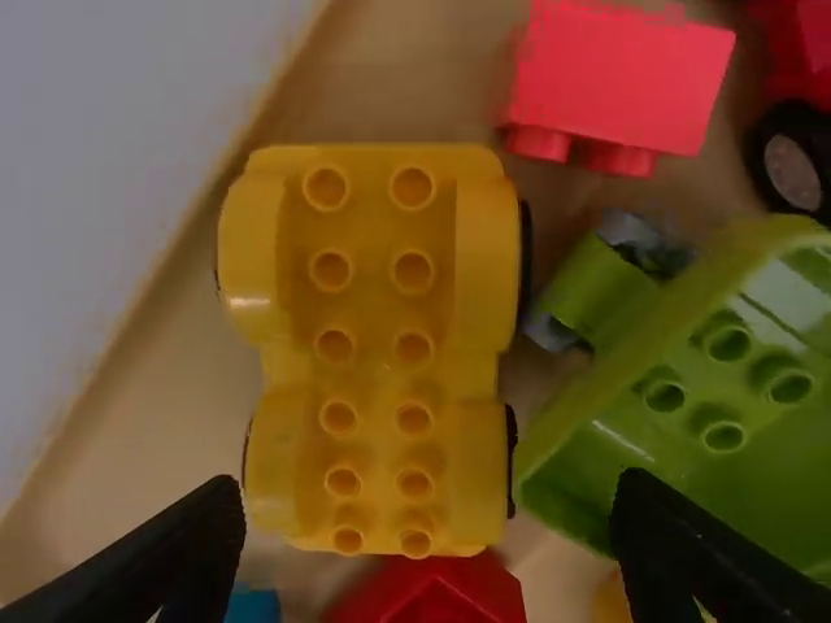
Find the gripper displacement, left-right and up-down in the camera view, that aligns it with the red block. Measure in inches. Right: 0.1 inches, then down: 1.9 inches
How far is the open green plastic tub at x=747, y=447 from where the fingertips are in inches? 2.5 inches
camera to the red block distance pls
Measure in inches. 5.1 inches
